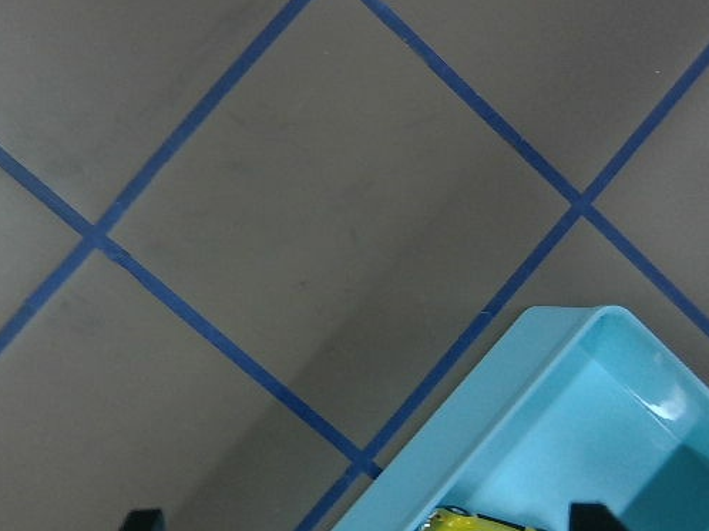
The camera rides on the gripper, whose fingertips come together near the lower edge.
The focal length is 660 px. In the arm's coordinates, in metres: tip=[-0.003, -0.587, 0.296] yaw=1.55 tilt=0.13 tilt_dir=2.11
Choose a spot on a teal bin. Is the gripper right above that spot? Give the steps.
Teal bin: pixel (577, 410)
Where the gripper would land: (286, 356)
Offset right in the image ≈ 0.208 m
Offset up in the image ≈ -0.045 m
Image right, in the arm's axes = (cos(yaw), sin(yaw)) = (cos(1.55), sin(1.55)) = (0.021, 1.000)
Image up, in the arm's axes = (-sin(yaw), cos(yaw)) = (-1.000, 0.021)
Move = offset right * image right + offset up * image up = 0.208 * (0.021, 1.000) + (-0.045) * (-1.000, 0.021) = (0.049, 0.207) m
New position = tip + move = (-0.003, -0.587) + (0.049, 0.207) = (0.046, -0.380) m
Length of the move = sqrt(0.049^2 + 0.207^2) = 0.213 m
Lined up (within 0.02 m)? 0.213 >= 0.02, so no
